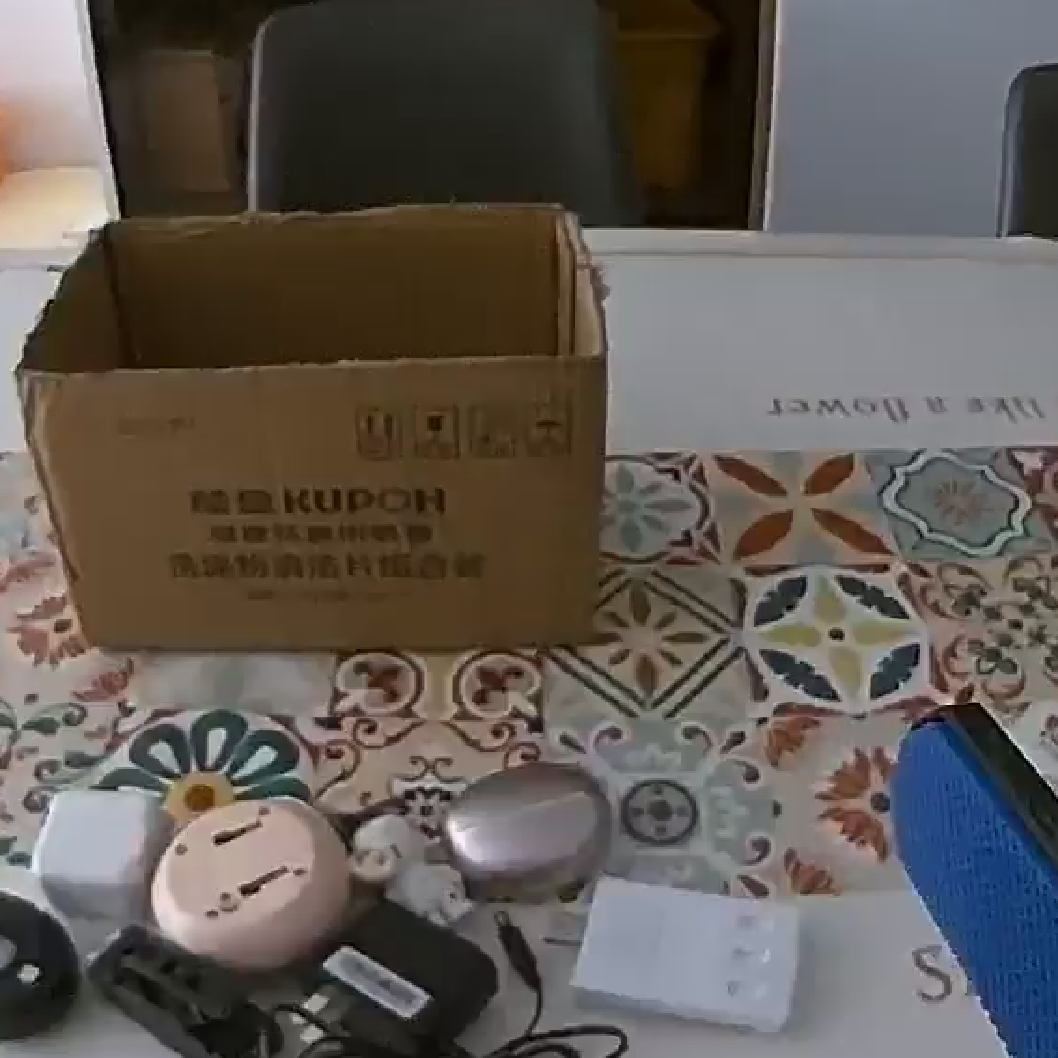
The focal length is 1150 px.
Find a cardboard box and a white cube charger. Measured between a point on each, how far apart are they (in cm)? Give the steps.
Cardboard box: at (299, 430), depth ≈ 43.7 cm
White cube charger: at (101, 844), depth ≈ 38.6 cm
Gap across the image ≈ 16.6 cm
Depth gap = 43.7 - 38.6 = 5.1 cm
Total distance = √(gap across the image² + depth gap²) = √(16.6² + 5.1²) = 17.4 cm
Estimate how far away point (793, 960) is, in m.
0.340
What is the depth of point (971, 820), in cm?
8.9
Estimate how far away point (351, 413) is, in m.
0.431
